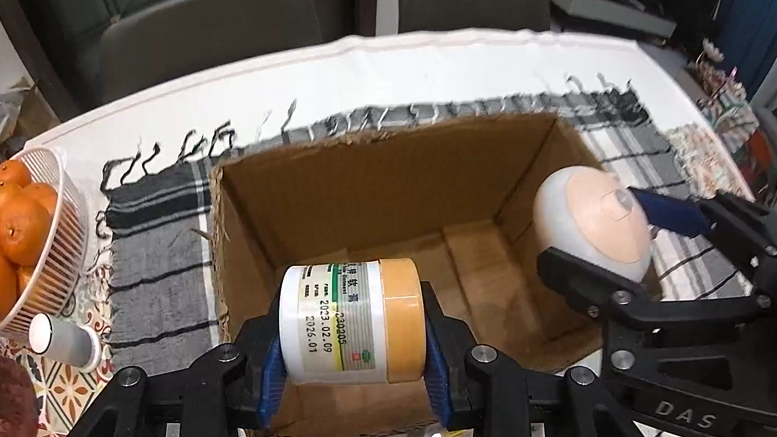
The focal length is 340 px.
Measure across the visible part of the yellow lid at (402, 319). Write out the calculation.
Actual span ~ 1.1 cm
Edge pixels: (385, 321), (424, 318)
Apparent span = sqrt((424 - 385)**2 + (321 - 318)**2) = 39 px
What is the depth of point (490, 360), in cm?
7.2
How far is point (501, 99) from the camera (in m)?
0.42
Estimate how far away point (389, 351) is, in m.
0.09
